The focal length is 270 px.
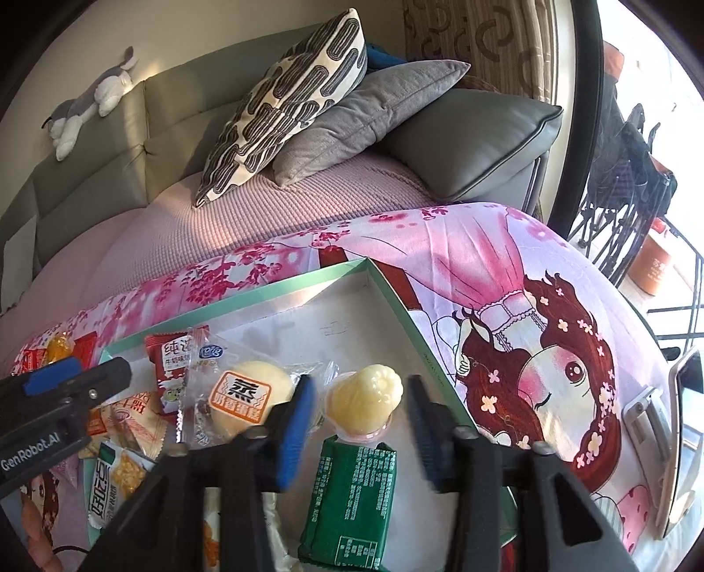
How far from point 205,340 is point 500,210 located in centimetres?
39.7

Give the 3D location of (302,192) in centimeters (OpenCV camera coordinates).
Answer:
(-8.5, -18.5, 38.9)

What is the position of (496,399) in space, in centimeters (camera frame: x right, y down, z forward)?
(9.8, 6.2, 16.5)

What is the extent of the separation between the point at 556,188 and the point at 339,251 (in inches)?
32.56

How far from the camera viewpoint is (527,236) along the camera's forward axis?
0.946ft

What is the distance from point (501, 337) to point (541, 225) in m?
0.245

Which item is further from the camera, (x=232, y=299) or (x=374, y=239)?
(x=374, y=239)

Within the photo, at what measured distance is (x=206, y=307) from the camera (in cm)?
21.0

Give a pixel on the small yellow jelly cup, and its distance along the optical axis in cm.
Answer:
[365,401], 13.1 cm

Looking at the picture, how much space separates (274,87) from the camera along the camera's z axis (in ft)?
0.951

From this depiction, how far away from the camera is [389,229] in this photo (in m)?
0.307

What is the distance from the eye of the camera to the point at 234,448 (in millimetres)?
69

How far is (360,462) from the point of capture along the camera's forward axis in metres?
0.124

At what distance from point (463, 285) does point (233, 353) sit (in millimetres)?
202

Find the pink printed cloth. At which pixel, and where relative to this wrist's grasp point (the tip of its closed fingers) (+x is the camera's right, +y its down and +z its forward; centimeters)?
(462, 247), offset (11.6, -10.7, 14.9)

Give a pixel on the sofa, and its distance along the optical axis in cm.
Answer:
(475, 132), 33.1 cm

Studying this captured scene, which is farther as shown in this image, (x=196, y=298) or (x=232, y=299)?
(x=196, y=298)

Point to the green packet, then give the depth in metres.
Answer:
[352, 493], 0.113 metres

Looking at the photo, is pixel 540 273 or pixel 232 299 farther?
pixel 540 273

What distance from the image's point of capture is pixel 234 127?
0.344m

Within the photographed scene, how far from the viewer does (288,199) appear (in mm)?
383
